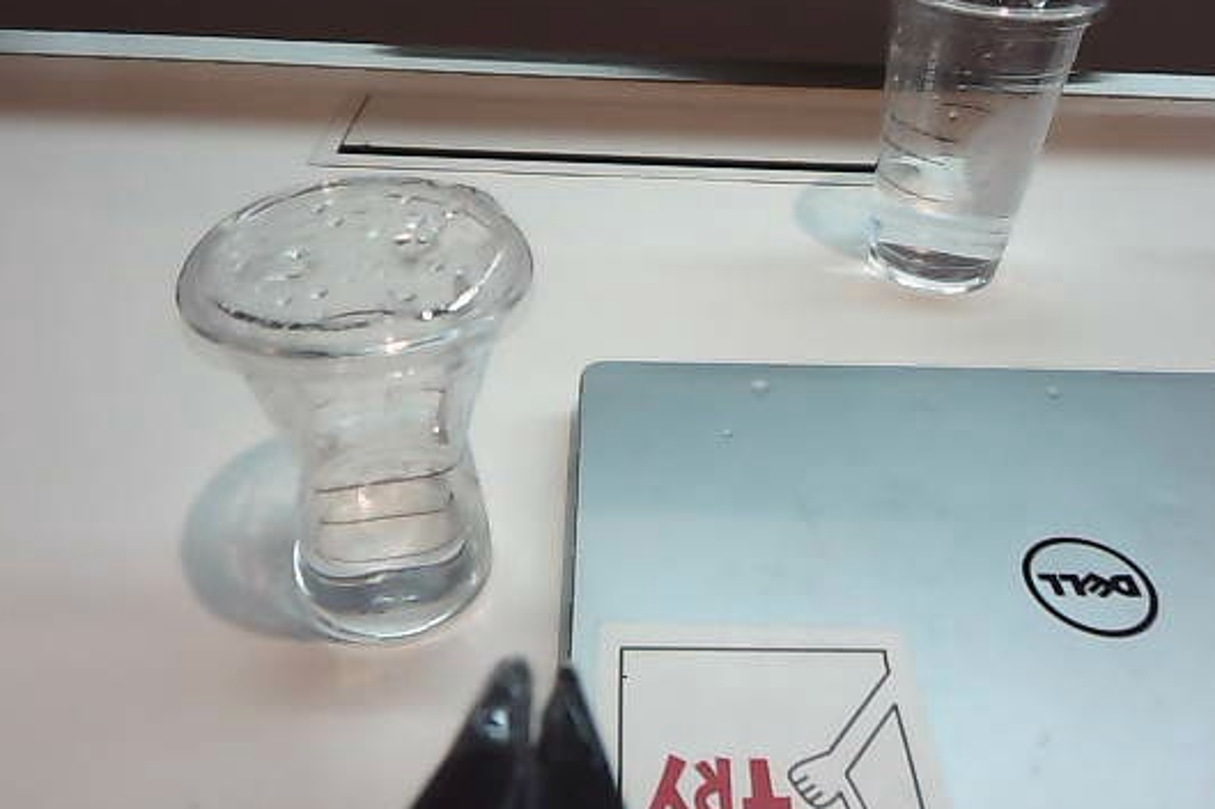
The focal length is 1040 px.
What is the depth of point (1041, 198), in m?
0.607
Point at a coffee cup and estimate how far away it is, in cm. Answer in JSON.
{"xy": [359, 412], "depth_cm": 26.4}
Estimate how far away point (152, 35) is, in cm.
71.7
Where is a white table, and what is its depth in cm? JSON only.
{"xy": [95, 329], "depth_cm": 45.6}
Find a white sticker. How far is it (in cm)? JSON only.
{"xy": [772, 743], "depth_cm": 27.8}
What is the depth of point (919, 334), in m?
0.481
